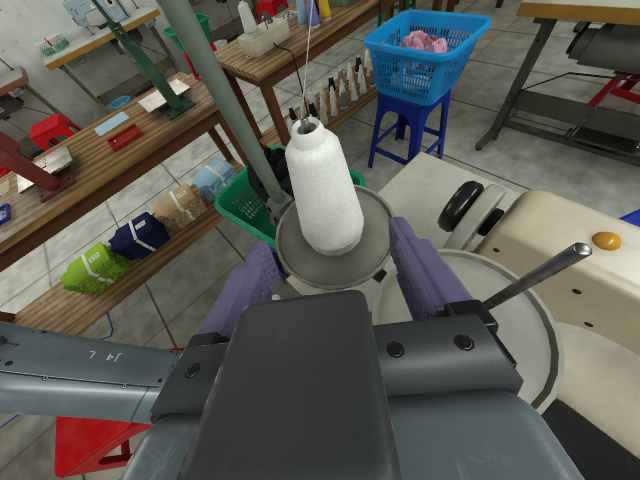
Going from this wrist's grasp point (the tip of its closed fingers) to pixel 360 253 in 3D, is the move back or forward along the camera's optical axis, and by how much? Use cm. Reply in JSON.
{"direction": "forward", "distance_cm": 6.2}

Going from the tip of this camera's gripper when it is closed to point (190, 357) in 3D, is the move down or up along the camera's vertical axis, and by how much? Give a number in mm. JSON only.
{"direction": "down", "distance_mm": 34}

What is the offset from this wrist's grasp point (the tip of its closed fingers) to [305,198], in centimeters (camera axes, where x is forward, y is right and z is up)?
(0.6, -1.7, 3.4)

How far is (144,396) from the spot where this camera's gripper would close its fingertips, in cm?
24.6

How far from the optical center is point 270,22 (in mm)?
1177

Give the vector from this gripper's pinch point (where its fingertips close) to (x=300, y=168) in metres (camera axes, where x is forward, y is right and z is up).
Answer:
(-0.014, -0.019, 0.049)

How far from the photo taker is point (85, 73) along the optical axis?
2.664 m

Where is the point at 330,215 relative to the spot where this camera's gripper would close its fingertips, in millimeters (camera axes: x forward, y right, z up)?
(17, 2, 23)

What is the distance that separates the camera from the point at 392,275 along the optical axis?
20.2 cm

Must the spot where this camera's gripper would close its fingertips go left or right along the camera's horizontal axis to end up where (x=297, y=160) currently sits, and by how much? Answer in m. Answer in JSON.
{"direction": "left", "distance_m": 0.020}

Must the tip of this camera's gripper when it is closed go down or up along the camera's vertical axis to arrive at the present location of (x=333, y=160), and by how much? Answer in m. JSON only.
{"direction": "up", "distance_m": 0.054}

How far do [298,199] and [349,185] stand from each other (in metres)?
0.039

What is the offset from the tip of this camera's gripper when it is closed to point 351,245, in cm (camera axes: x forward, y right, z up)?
(6.1, 2.4, -0.1)

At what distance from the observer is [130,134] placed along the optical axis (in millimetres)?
1031

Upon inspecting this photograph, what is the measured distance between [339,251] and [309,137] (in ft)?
0.372

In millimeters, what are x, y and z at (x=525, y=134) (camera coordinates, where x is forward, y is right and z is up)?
(1581, 1420, 729)

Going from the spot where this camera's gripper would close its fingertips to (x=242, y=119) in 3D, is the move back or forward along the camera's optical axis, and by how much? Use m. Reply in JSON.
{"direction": "forward", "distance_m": 0.029}

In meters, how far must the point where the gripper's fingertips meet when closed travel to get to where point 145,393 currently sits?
0.245

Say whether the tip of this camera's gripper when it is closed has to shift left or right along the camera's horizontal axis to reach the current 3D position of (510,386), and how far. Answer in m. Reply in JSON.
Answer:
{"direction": "right", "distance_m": 0.037}

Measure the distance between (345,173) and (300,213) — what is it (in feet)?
0.164
